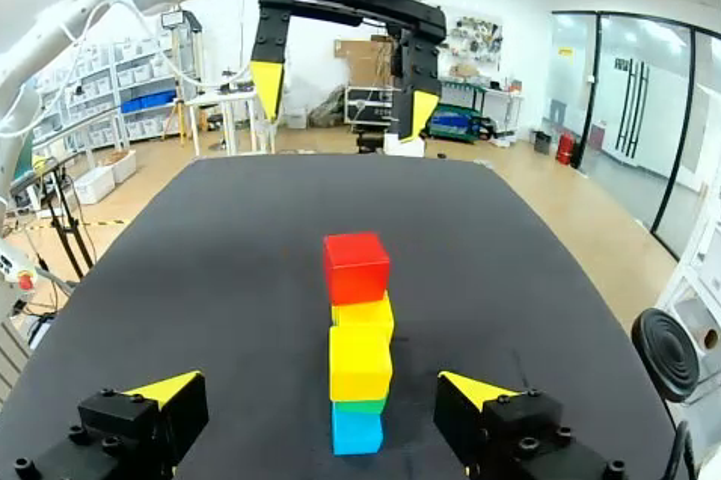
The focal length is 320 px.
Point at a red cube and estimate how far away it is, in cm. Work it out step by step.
Position in the image: (355, 257)
Edge pixels: (354, 235), (359, 303)
Size in pixels = √((359 − 354)² + (303 − 235)²) = 68 px
Physical size ≈ 3.9 cm
Depth = focal length × physical size / size in pixels = 320 × 3.9 / 68 = 18.4 cm
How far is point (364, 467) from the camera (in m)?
0.181
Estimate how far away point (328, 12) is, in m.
0.175
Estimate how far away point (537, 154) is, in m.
3.511
